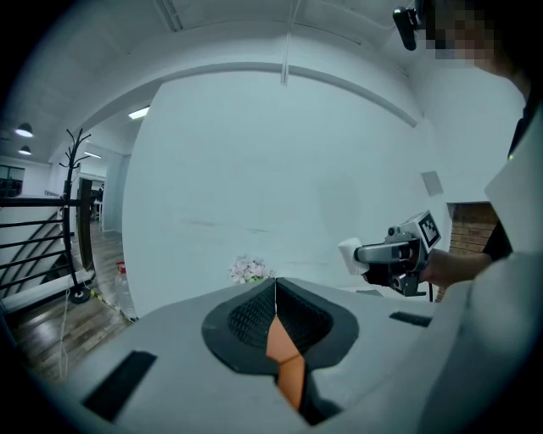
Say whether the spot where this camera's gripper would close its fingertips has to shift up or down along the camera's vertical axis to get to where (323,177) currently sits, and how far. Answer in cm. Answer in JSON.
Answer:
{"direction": "up", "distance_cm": 26.1}

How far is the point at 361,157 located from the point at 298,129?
1.397 feet

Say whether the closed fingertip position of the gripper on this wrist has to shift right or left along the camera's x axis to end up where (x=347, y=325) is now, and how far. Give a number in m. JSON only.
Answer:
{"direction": "right", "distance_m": 0.026}

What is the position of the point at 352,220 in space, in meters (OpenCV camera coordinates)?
(0.462, 0.030, 0.665)

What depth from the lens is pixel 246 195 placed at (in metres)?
0.646

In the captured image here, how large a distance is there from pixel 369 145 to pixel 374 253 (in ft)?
2.806

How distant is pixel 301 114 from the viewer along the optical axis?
0.637m

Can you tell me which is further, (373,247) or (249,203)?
(249,203)

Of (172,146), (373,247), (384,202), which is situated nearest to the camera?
(373,247)

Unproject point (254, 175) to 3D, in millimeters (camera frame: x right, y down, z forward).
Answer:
(-92, -207, 644)

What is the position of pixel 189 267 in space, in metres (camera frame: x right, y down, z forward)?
(-0.485, 0.306, 0.651)

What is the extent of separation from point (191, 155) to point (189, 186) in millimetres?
182

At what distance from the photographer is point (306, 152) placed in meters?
0.646

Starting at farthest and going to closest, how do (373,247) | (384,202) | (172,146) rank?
(384,202) > (172,146) > (373,247)

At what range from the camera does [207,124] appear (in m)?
0.623

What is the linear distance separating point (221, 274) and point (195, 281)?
0.192 metres

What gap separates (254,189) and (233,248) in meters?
0.332

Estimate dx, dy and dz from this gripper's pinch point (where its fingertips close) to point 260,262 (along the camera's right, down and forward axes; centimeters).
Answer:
(-6.0, 15.2, 43.3)

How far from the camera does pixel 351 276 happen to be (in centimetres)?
67.1

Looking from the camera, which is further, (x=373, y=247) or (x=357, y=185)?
(x=357, y=185)

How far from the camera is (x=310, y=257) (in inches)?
26.17

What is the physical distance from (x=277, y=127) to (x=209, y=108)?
0.461m

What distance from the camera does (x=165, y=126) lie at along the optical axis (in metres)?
0.612

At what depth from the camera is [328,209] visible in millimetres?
659

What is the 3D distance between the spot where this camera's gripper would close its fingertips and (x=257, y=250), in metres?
0.568

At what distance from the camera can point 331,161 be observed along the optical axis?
0.651 metres
